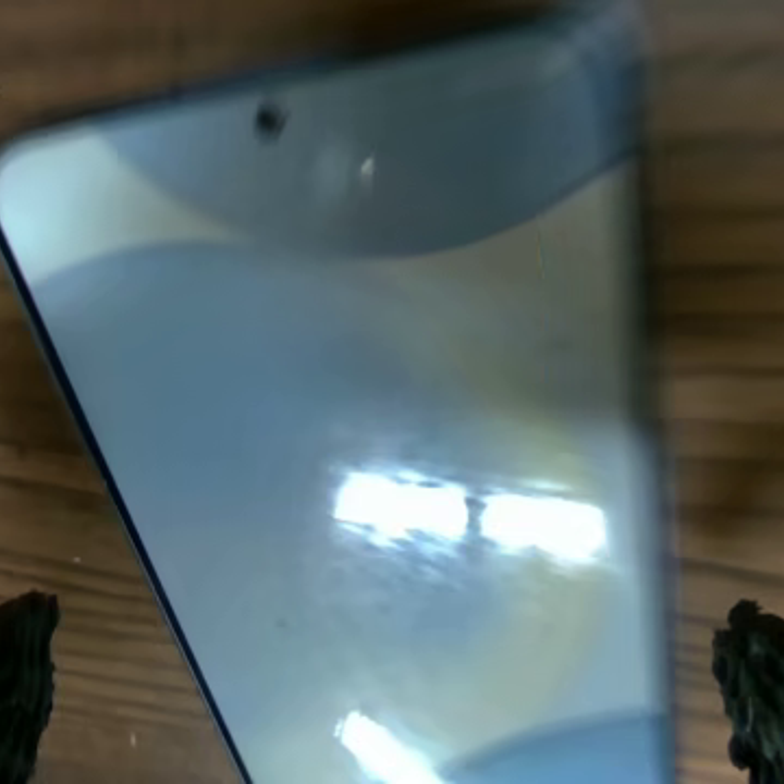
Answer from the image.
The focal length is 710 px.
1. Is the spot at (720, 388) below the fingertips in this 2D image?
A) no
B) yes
A) no
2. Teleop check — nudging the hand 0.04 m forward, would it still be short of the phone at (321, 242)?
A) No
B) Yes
A) No
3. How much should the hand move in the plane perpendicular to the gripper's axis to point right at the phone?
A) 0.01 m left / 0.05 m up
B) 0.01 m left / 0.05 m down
A) 0.01 m left / 0.05 m up
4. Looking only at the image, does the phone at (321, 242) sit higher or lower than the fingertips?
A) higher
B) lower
A) higher
